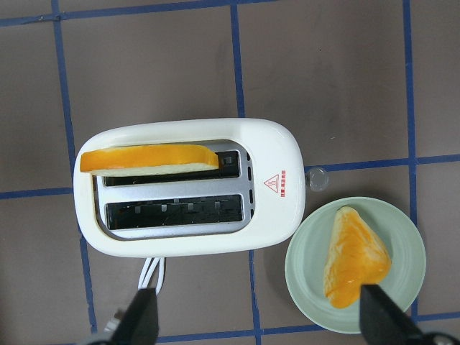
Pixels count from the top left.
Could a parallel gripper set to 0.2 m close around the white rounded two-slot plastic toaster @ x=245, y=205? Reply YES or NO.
YES.
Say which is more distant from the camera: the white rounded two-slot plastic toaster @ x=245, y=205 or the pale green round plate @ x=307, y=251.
The pale green round plate.
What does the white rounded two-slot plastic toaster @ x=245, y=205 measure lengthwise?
~8.6 in.
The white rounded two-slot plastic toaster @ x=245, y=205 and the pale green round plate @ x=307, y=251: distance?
~8.3 in.
